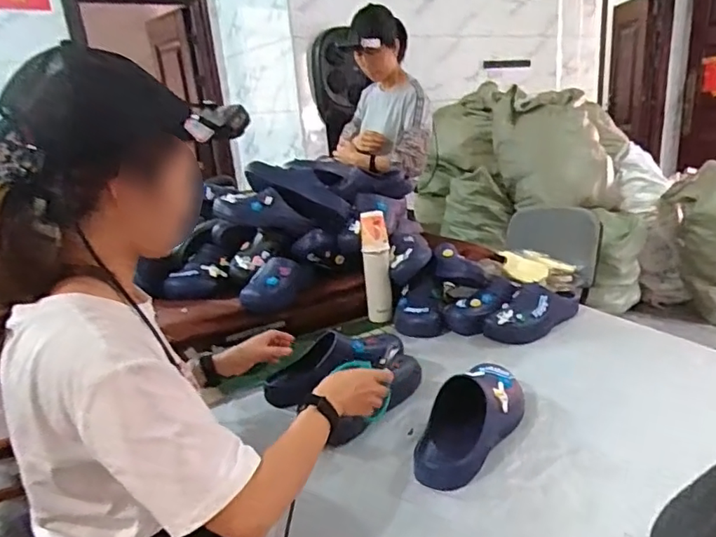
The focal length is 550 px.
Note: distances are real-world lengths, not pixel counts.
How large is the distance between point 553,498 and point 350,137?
1.754 metres

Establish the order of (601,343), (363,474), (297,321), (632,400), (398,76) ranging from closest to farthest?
(363,474)
(632,400)
(601,343)
(297,321)
(398,76)

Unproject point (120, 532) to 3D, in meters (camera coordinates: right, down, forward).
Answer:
(-0.304, 0.340, 0.724)

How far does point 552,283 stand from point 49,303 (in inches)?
71.82

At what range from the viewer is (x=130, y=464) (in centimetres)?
60.1

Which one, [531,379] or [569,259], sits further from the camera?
[569,259]

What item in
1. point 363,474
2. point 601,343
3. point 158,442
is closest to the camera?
point 158,442

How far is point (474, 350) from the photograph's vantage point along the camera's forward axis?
1.267m

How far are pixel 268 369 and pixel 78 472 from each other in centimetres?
61.7

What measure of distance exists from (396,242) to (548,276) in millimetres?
854

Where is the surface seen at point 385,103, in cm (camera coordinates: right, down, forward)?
(11.3, -64.4, 222.4)

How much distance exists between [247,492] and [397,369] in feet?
1.684

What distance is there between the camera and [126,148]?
75.7 cm

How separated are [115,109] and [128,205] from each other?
0.386 ft

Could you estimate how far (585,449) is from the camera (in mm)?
849

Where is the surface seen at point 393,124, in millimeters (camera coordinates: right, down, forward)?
(147, -568, 2240)

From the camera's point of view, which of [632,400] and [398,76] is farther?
[398,76]

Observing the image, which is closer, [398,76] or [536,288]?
[536,288]

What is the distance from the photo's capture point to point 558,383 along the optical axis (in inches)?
44.46

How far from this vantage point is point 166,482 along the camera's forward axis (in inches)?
22.99

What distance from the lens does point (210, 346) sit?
1.357 m

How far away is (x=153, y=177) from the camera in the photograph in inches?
31.37

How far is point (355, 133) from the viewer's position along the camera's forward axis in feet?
7.427
